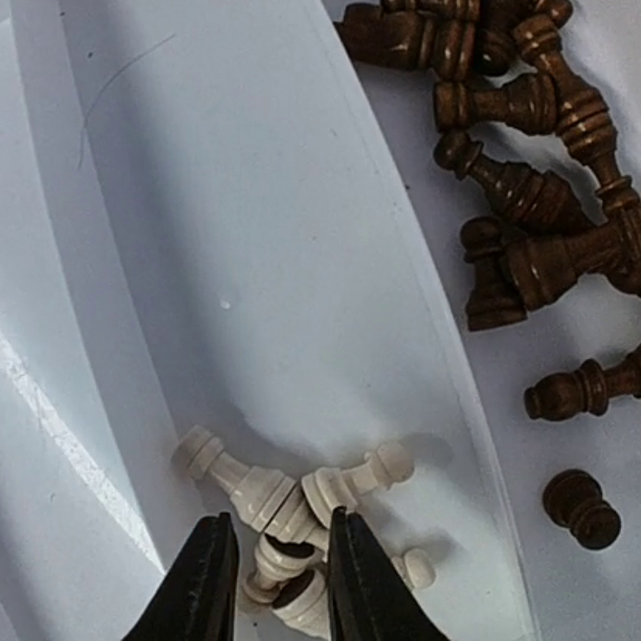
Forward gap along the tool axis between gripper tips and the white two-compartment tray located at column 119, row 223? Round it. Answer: 8 centimeters
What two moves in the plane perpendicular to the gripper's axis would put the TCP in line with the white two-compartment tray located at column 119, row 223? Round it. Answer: left 5 centimeters and up 3 centimeters
